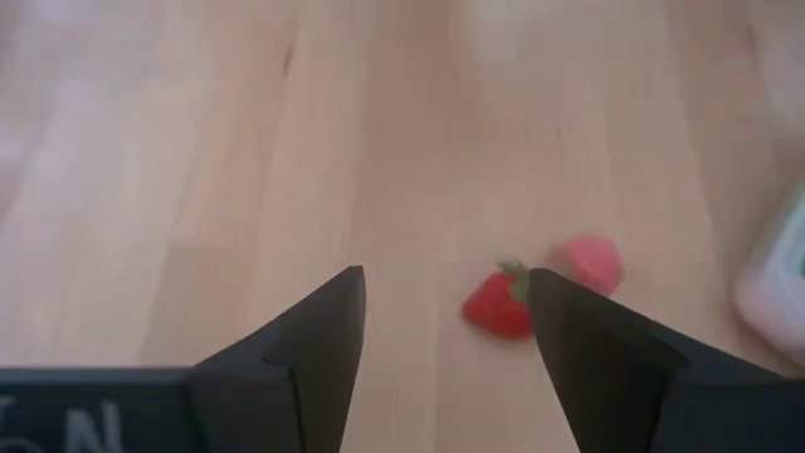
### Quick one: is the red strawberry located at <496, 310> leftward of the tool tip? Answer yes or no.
No.

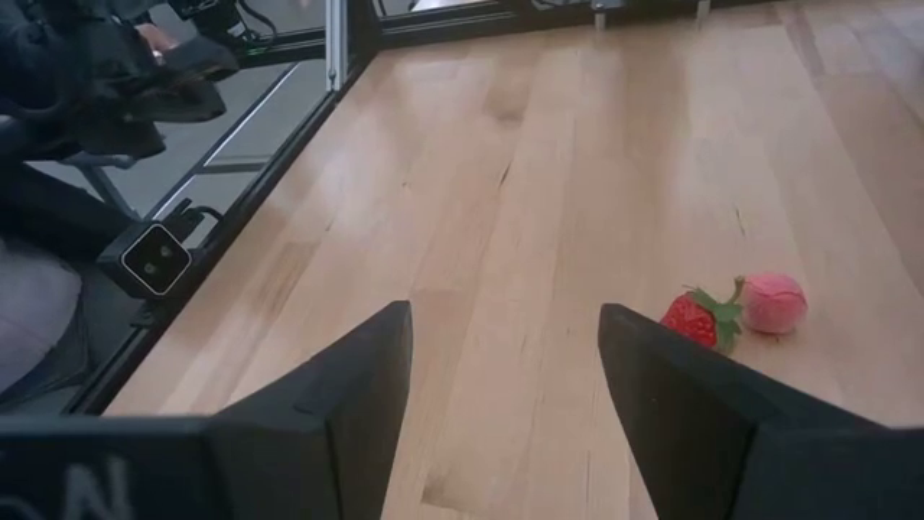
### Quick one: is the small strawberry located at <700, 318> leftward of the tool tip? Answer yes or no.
No.

